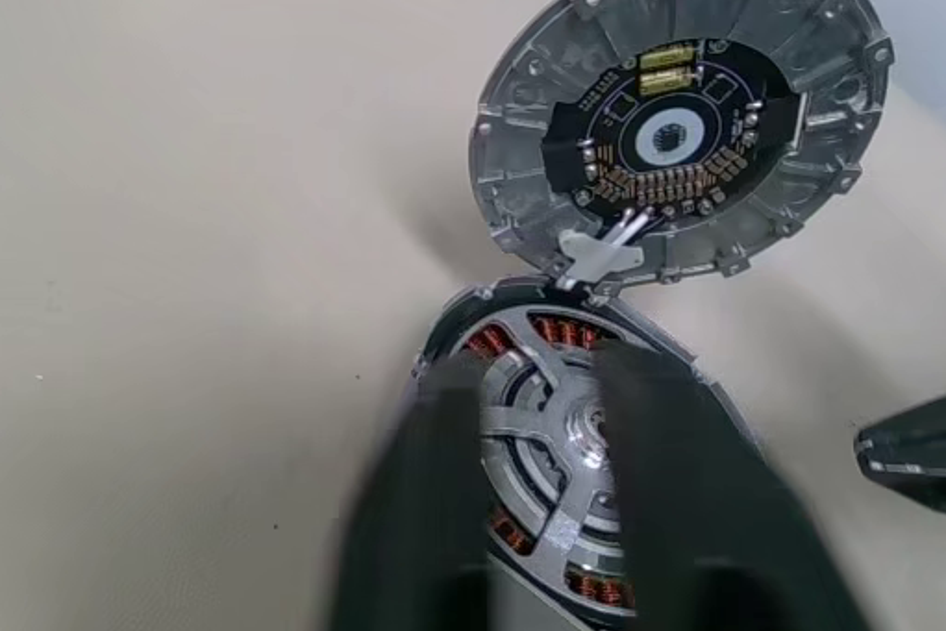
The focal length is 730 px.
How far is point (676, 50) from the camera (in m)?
0.146
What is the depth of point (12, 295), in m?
0.137
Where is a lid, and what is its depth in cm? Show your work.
Position in the image: (685, 106)
Edge pixels: (471, 160), (885, 77)
Apparent size = √((885 - 471)² + (160 - 77)²) = 422 px
Real size ≈ 8.7 cm
Depth = focal length × real size / apparent size = 730 × 8.7 / 422 = 15.0 cm
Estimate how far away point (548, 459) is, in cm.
14.5
